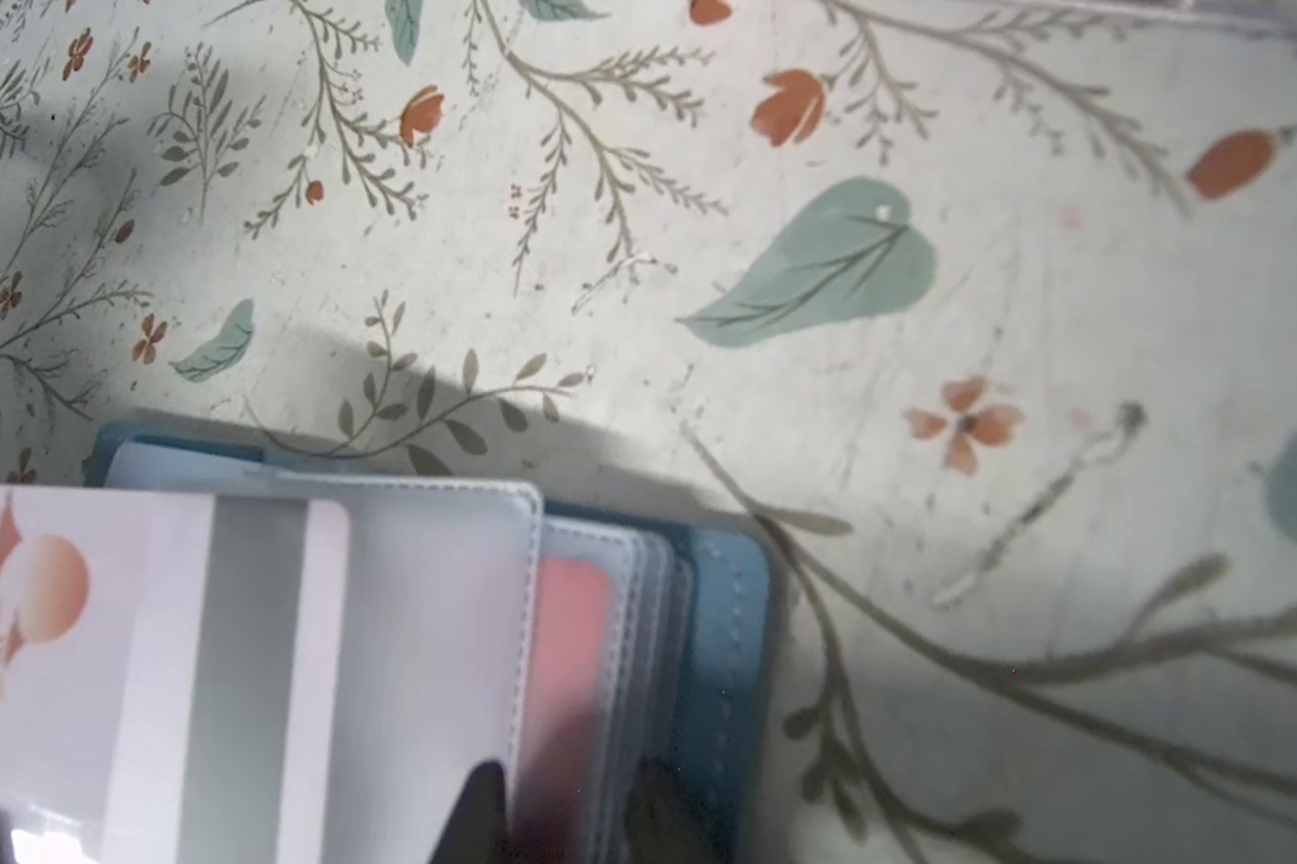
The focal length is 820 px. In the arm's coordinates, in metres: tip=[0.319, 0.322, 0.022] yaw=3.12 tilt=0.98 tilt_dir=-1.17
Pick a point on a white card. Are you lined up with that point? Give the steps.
White card: at (160, 706)
Where the gripper would land if it went straight down: (570, 812)
Offset right in the picture: about -0.042 m
Offset up in the picture: about 0.010 m
Picture right, in the arm's axes = (cos(yaw), sin(yaw)) = (cos(3.12), sin(3.12)) = (-1.000, 0.022)
Picture up, in the arm's axes = (-sin(yaw), cos(yaw)) = (-0.022, -1.000)
Move = offset right * picture right + offset up * picture up = -0.042 * (-1.000, 0.022) + 0.010 * (-0.022, -1.000) = (0.042, -0.011) m
Goal = tip + move = (0.319, 0.322) + (0.042, -0.011) = (0.361, 0.311) m
Distance to move = sqrt(0.042^2 + (-0.011)^2) = 0.043 m
Lined up (within 0.02 m)? 0.043 >= 0.02, so no
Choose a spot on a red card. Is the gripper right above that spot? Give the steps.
Red card: at (573, 631)
Where the gripper would land if it went straight down: (570, 812)
Offset right in the picture: about 0.003 m
Offset up in the picture: about 0.018 m
Picture right, in the arm's axes = (cos(yaw), sin(yaw)) = (cos(3.12), sin(3.12)) = (-1.000, 0.022)
Picture up, in the arm's axes = (-sin(yaw), cos(yaw)) = (-0.022, -1.000)
Move = offset right * picture right + offset up * picture up = 0.003 * (-1.000, 0.022) + 0.018 * (-0.022, -1.000) = (-0.003, -0.018) m
Goal = tip + move = (0.319, 0.322) + (-0.003, -0.018) = (0.316, 0.304) m
Distance to move = sqrt((-0.003)^2 + (-0.018)^2) = 0.018 m
Lined up (within 0.02 m)? 0.018 < 0.02, so yes
